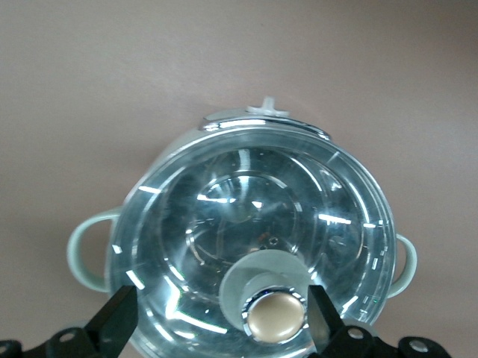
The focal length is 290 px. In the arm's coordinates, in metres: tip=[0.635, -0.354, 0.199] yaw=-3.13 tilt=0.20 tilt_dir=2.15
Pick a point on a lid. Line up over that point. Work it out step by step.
Lid: pixel (228, 199)
Going straight down, the gripper lands at: (217, 219)
Gap right in the picture ≈ 0.010 m
Gap up in the picture ≈ 0.018 m
Picture right, in the arm's axes = (cos(yaw), sin(yaw)) = (cos(-3.13), sin(-3.13)) = (-1.000, -0.012)
Picture up, in the arm's axes = (-sin(yaw), cos(yaw)) = (0.012, -1.000)
Move = gap right × picture right + gap up × picture up = 0.010 × (-1.000, -0.012) + 0.018 × (0.012, -1.000) = (-0.010, -0.018) m
New position = tip + move = (0.635, -0.354) + (-0.010, -0.018) = (0.625, -0.372) m
Distance to move = √((-0.010)² + (-0.018)²) = 0.021 m
Already lined up (within 0.02 m)? 0.021 ≥ 0.02, so no
